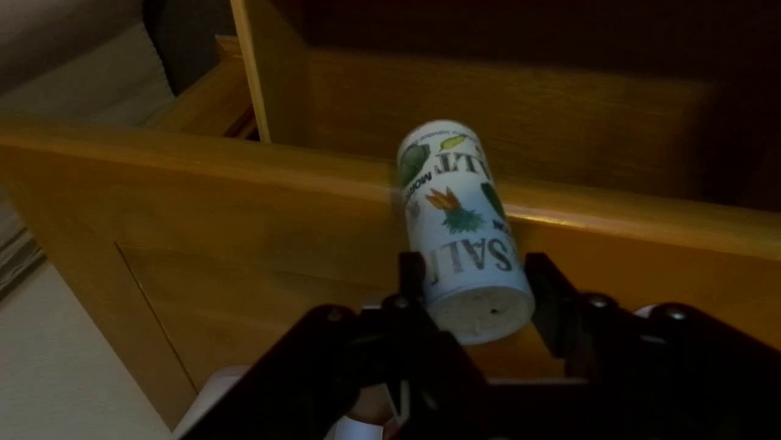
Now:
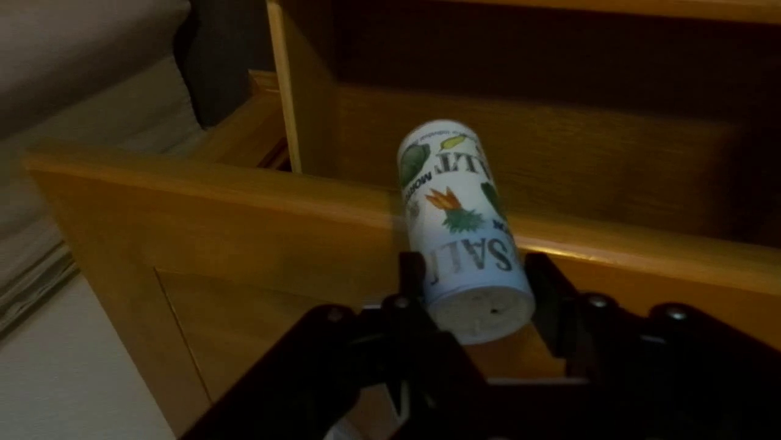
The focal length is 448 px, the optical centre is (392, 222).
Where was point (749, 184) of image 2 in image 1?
[730, 146]
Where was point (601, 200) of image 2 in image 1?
[582, 166]
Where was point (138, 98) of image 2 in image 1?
[107, 68]
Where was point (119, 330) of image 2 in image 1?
[89, 308]
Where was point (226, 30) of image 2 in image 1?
out of view
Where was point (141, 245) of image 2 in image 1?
[101, 220]
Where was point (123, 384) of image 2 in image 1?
[104, 362]
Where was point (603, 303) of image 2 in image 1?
on the gripper
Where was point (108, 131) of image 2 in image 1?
[77, 104]
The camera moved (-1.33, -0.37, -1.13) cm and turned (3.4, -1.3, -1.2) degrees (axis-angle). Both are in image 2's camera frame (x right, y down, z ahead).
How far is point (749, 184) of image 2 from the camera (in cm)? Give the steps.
Match in image 1: (730, 146)
Lens distortion: small
With the camera's turn undone = (730, 146) rotated by (-3.4, 1.3, 1.2) degrees = (745, 179)
Parallax in y = 179 - 184 = -5 px, too small to triangulate
Depth by eye ≈ 45.6 cm
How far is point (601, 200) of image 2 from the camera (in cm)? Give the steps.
Match in image 1: (582, 166)
Lens distortion: small
With the camera's turn undone = (582, 166) rotated by (-3.4, 1.3, 1.2) degrees = (594, 197)
Parallax in x = 594 - 601 = -7 px, too small to triangulate
Depth by eye ≈ 50.8 cm
